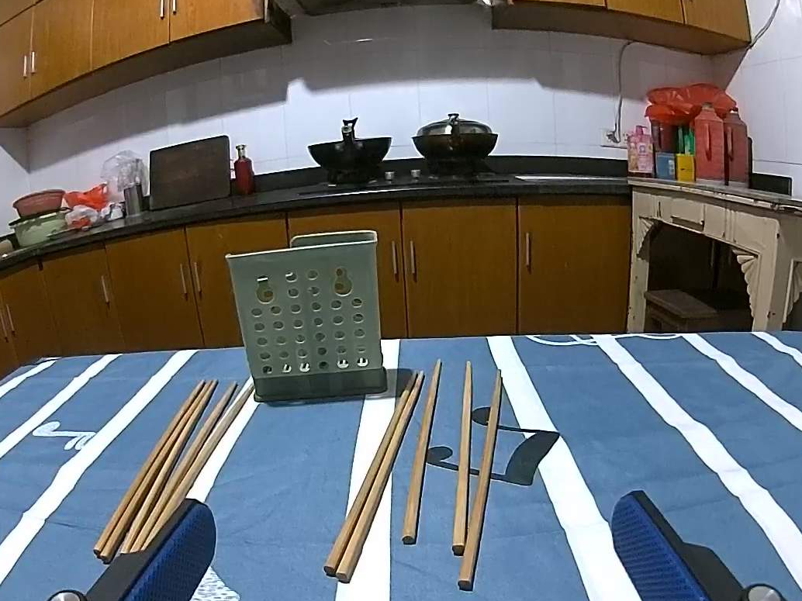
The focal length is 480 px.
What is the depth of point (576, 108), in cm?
185.2
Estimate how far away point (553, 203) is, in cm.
148.1
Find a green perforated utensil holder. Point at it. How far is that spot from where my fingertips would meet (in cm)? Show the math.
Where the fingertips would meet: at (418, 494), depth ~ 12.9 cm
Green perforated utensil holder: at (305, 302), depth ~ 41.3 cm
Ahead = object depth - fingertip depth = 41.3 - 12.9 = 28.4 cm
Right of the fingertips ~ -9.7 cm
Down from the fingertips ~ -9.0 cm
Distance = sqrt(ahead**2 + right**2 + down**2) = sqrt(28.4**2 + (-9.7)**2 + (-9.0)**2) = 31.3 cm
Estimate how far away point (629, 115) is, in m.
1.848
